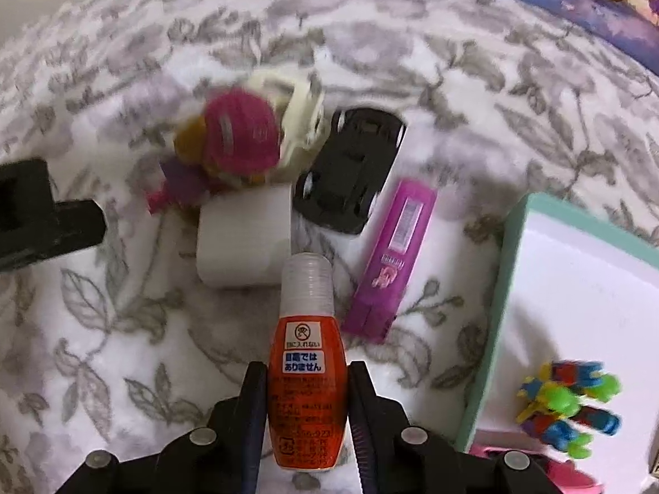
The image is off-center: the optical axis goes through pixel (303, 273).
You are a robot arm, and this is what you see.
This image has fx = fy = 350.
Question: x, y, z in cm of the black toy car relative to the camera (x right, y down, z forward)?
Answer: (1.4, -3.6, 13.8)

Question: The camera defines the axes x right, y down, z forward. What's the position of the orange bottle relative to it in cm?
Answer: (0.1, 2.8, 10.6)

